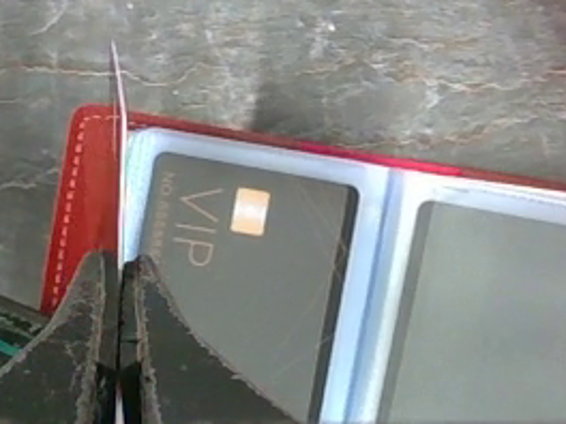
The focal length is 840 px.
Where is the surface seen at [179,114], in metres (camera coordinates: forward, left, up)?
(0.236, 0.030, 0.028)

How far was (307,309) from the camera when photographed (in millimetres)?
220

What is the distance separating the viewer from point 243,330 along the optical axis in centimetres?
22.0

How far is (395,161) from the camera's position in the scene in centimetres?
22.1

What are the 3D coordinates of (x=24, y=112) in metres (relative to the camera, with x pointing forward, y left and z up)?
(0.244, 0.078, 0.030)

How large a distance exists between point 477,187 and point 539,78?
32 millimetres

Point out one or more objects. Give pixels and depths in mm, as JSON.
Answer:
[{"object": "grey card", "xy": [511, 315], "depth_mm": 215}, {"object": "red card holder", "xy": [93, 187], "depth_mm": 230}]

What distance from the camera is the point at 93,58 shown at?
241 millimetres

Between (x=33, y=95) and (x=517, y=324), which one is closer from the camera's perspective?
(x=517, y=324)

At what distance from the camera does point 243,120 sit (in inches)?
9.16

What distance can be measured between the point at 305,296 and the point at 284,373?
0.068 ft

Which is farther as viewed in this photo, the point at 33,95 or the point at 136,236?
the point at 33,95

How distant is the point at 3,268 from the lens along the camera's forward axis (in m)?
0.246

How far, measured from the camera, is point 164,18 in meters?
0.237

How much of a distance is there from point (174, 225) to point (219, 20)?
0.206ft

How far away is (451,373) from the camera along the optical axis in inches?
8.51
